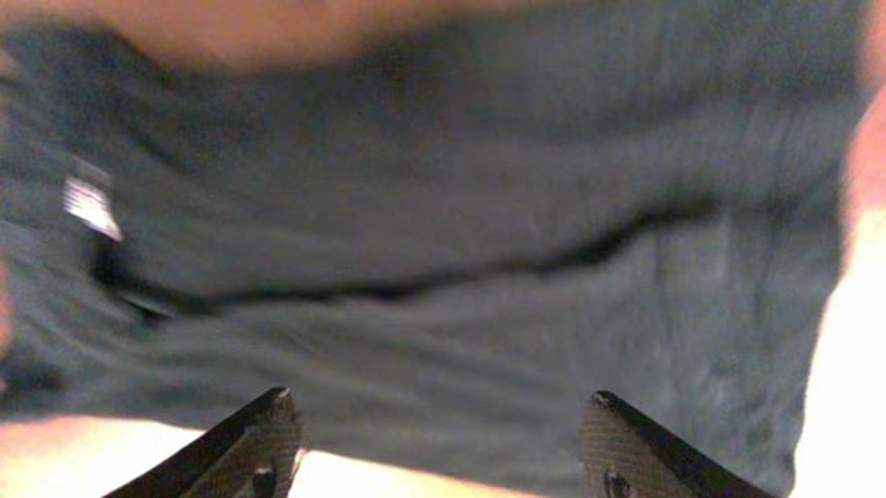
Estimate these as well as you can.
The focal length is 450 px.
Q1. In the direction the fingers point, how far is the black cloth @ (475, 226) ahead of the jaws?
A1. About 142 millimetres, forward only.

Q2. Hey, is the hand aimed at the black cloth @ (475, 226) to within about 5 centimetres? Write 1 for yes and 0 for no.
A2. 1

